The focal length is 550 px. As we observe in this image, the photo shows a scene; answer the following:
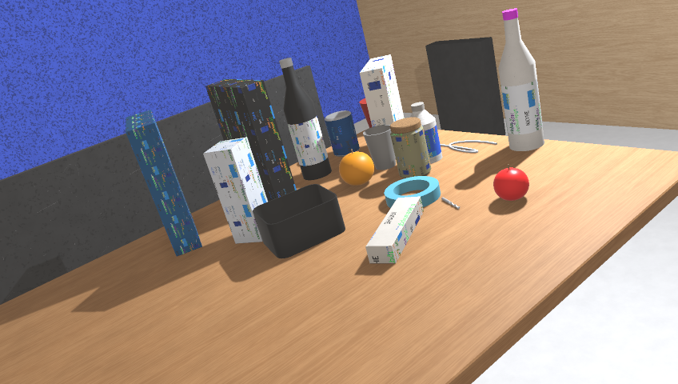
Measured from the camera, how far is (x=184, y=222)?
115.7 cm

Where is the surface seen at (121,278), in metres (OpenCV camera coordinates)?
(-0.449, 0.178, 1.142)

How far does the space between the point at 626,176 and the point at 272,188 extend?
730 millimetres

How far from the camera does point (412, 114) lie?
1.282m

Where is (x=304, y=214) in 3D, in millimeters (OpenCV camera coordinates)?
(-65, 41, 1032)

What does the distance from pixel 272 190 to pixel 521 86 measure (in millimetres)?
596

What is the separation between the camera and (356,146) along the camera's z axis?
1512 millimetres

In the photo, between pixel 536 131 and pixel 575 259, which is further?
pixel 536 131

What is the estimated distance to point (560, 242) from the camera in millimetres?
860

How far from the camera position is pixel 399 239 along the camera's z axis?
3.098 ft

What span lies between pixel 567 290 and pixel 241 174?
0.622 m

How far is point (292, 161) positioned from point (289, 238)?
0.906m

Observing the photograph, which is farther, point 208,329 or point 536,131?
point 536,131

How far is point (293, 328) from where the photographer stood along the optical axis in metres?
0.825

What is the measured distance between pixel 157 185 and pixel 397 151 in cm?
51.3

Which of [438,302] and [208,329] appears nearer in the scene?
[438,302]

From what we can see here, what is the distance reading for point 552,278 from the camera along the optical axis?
0.779m

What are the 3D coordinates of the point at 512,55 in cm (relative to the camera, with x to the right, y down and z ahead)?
(36.4, -28.7, 116.2)

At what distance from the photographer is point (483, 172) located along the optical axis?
1179mm

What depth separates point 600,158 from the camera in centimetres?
110.1

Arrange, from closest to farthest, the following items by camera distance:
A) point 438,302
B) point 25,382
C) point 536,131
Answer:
point 438,302, point 25,382, point 536,131

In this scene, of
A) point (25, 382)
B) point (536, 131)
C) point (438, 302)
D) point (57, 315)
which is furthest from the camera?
point (536, 131)

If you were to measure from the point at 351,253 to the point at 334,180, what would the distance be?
15.36 inches
